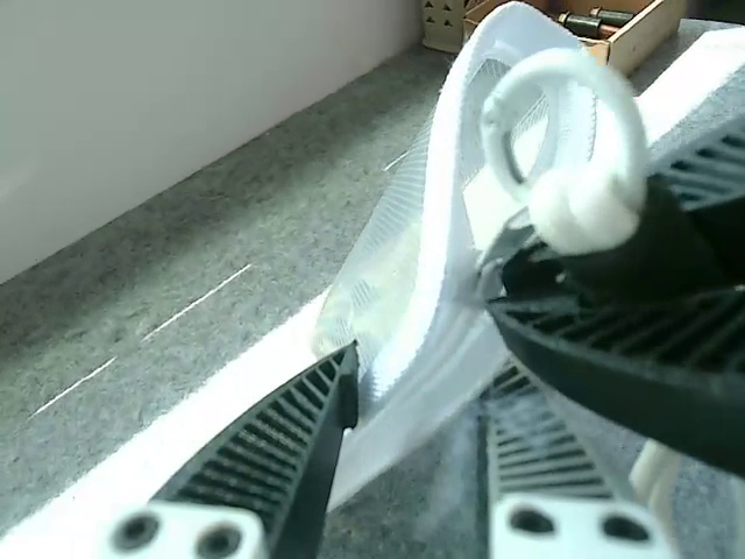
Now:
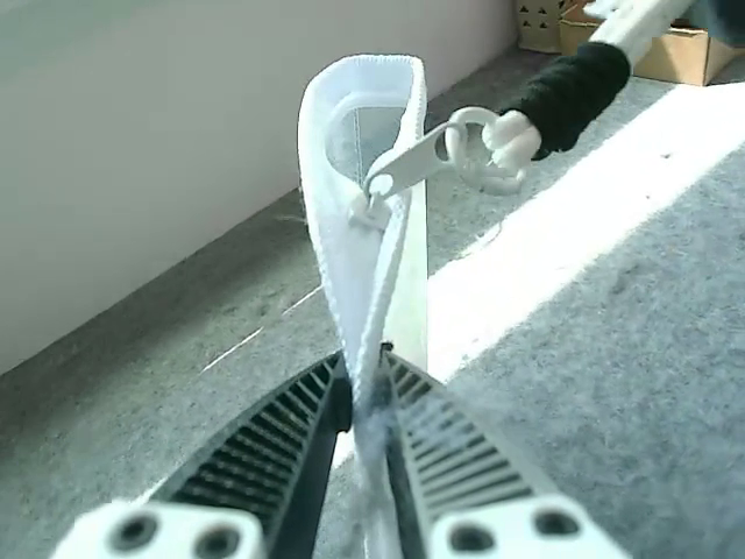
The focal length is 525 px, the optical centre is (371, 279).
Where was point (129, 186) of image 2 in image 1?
out of view
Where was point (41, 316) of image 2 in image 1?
out of view
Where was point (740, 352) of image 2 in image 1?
hidden
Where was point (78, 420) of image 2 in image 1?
out of view
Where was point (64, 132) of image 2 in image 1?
out of view
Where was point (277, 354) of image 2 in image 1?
[130, 387]
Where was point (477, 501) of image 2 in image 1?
on the gripper
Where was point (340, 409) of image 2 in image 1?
on the gripper
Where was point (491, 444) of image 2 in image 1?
on the gripper
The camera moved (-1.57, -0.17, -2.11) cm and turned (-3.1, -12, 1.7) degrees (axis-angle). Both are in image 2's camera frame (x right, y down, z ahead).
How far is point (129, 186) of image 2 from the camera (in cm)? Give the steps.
Match in image 1: out of view, so can't triangulate
Estimated depth ≈ 70.0 cm
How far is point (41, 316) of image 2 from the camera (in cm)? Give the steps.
Match in image 1: out of view, so can't triangulate
Estimated depth ≈ 70.7 cm
